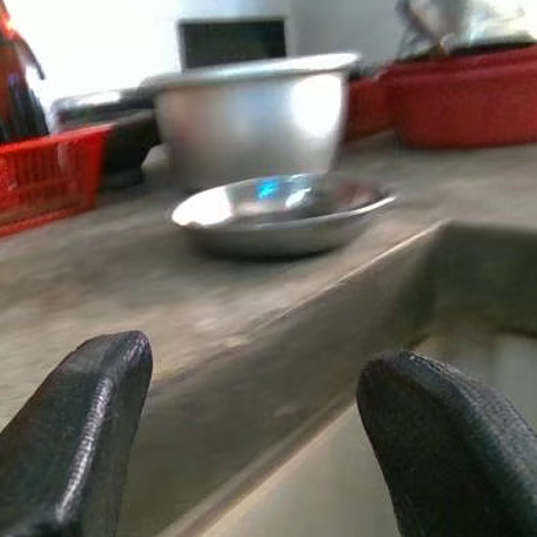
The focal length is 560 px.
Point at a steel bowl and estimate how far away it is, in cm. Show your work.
Location: (317, 227)
Endpoints: (177, 225), (380, 208)
Apparent size = sqrt((380 - 177)**2 + (225 - 208)**2) = 204 px
Real size ~ 14.0 cm
Distance = focal length * real size / apparent size = 560 * 14.0 / 204 = 38.4 cm
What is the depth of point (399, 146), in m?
0.748
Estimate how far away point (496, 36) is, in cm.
63.6
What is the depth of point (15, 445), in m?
0.066
